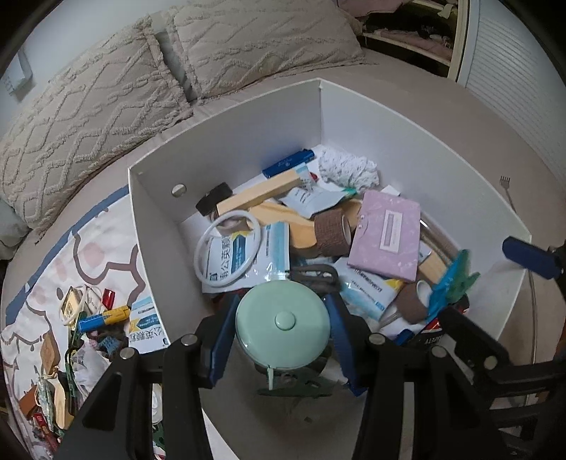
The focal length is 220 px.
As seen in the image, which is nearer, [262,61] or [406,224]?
[406,224]

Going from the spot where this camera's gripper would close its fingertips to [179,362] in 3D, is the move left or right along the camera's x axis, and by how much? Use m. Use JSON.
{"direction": "left", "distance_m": 0.035}

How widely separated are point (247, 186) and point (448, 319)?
270 millimetres

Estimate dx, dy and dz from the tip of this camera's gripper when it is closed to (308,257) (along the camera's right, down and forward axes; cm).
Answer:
(2.6, -2.2, 7.1)

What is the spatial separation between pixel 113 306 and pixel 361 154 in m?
0.39

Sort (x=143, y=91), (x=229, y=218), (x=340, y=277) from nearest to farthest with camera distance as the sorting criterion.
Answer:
(x=340, y=277) < (x=229, y=218) < (x=143, y=91)

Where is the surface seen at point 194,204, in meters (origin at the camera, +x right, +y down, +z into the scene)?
(-0.114, -0.051, 0.269)

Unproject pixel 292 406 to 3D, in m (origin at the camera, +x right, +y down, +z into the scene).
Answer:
(0.008, 0.119, 0.125)

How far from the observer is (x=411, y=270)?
0.546 feet

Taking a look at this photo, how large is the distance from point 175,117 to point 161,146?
1.336 ft

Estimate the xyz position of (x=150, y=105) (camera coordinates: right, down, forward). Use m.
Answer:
(-0.344, -0.360, 0.410)

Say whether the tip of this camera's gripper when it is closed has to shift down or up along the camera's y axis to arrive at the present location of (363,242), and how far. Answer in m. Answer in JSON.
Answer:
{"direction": "up", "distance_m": 0.036}

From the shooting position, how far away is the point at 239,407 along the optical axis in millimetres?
104

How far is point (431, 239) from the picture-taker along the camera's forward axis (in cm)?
19.7

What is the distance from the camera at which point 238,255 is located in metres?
0.19

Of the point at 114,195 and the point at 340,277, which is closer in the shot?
the point at 340,277

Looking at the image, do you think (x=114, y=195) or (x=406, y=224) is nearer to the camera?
(x=406, y=224)

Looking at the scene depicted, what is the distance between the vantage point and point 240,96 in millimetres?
485

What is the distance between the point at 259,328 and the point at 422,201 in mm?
222

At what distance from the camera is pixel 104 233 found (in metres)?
0.25

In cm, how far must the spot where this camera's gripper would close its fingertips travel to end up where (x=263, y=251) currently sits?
6.2

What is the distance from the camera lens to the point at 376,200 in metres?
0.21

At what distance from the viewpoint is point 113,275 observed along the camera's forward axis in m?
0.24

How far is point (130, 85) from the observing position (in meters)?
0.34

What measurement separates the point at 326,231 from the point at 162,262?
138mm

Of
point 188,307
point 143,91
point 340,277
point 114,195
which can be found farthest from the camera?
point 143,91

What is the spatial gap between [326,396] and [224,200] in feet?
0.72
